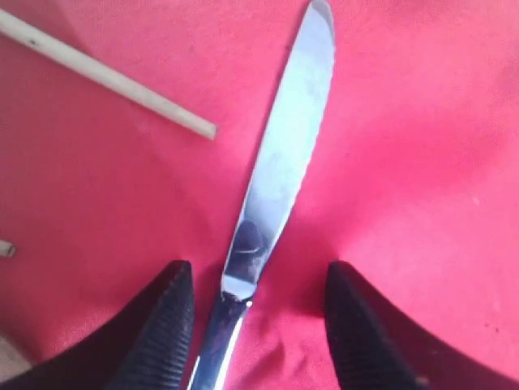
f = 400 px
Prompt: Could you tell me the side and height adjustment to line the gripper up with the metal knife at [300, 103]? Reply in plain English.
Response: Aligning the claw with the metal knife in the end effector's frame takes 1 cm to the right and 5 cm up.

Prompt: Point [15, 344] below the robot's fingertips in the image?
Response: Yes.

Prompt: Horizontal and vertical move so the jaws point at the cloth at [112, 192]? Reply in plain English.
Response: Depth aside, aligning with the cloth needs a move of 4 cm to the left and 2 cm up.

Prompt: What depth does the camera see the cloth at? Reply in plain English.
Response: The cloth lies at roughly 13 cm from the camera.

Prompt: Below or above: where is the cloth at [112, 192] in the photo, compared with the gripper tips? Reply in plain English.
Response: The cloth at [112, 192] appears above the gripper tips in the photo.

